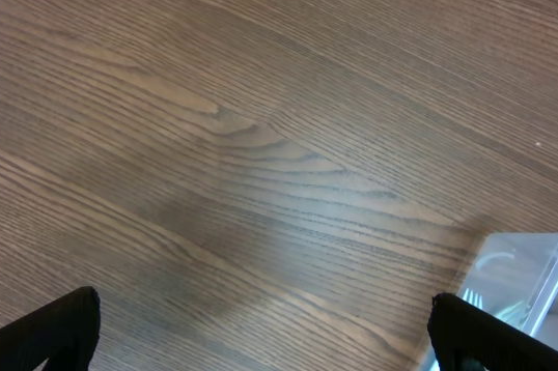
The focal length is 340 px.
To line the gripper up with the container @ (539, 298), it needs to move 18 centimeters to the right.
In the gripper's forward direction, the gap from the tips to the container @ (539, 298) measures 10 centimeters.
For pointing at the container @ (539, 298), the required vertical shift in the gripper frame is down.
